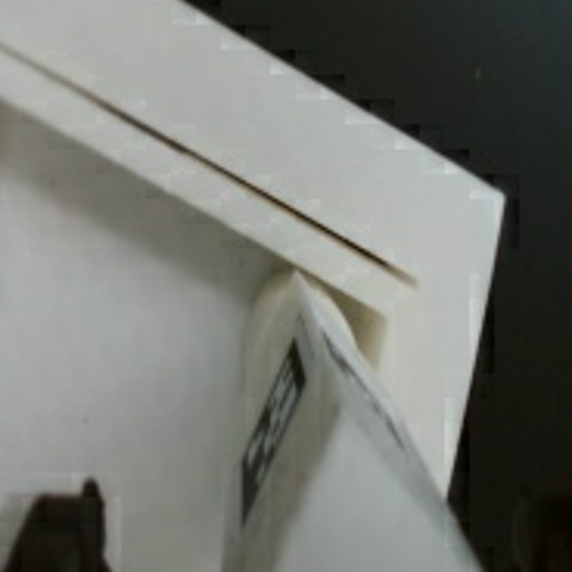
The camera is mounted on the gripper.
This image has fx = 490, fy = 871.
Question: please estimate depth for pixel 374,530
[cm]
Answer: About 7 cm.

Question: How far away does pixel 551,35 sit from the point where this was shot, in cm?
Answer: The depth is 17 cm.

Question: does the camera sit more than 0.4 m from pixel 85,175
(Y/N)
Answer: N

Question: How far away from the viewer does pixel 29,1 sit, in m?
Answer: About 0.12 m.

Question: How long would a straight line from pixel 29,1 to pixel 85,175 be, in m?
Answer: Roughly 0.04 m in a straight line.

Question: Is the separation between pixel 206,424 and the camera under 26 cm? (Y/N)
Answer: Y

